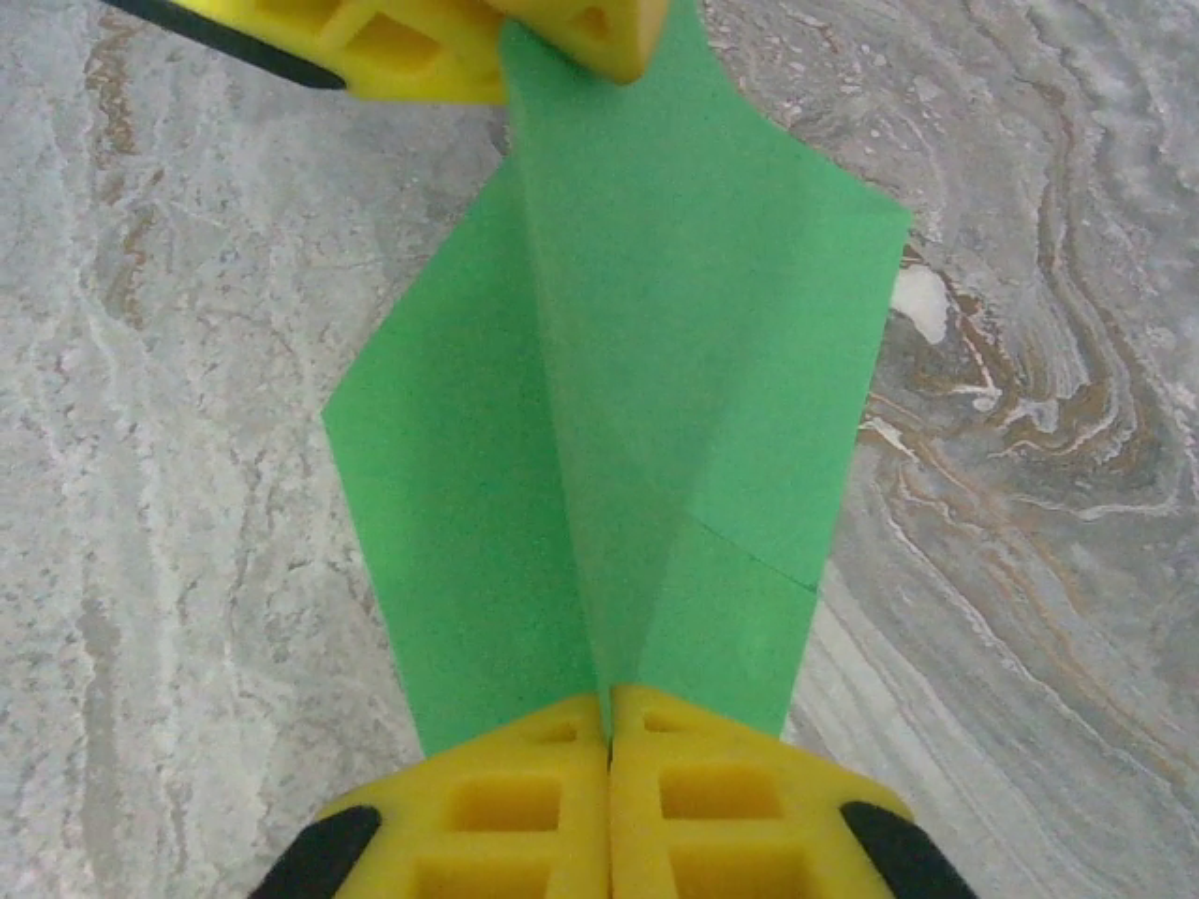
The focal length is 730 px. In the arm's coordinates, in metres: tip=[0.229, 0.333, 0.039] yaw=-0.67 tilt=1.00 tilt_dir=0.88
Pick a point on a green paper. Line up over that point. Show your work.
Green paper: pixel (592, 429)
Where the gripper would land: (607, 757)
Offset right in the picture ≈ -0.001 m
Offset up in the picture ≈ 0.051 m
Picture right, in the arm's axes = (cos(yaw), sin(yaw)) = (cos(-0.67), sin(-0.67)) = (0.784, -0.621)
Picture up, in the arm's axes = (-sin(yaw), cos(yaw)) = (0.621, 0.784)
Move = offset right · picture right + offset up · picture up = -0.001 · (0.784, -0.621) + 0.051 · (0.621, 0.784) = (0.031, 0.041) m
Target = tip + move = (0.229, 0.333) + (0.031, 0.041) = (0.260, 0.374) m
Length of the move = √(0.031² + 0.041²) = 0.051 m
Lined up before moving (within 0.02 m)? 0.051 ≥ 0.02, so no
